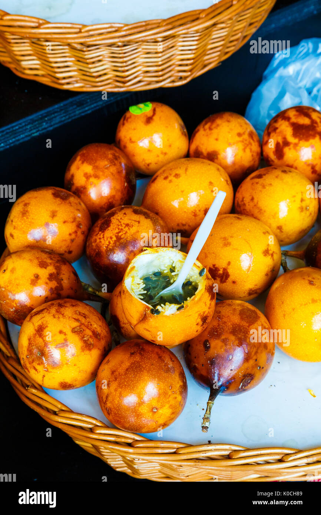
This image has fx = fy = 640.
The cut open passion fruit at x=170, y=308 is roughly 7 cm across.
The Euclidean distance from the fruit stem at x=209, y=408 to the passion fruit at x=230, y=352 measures 4 cm.
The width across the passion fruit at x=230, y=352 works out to 6 cm.
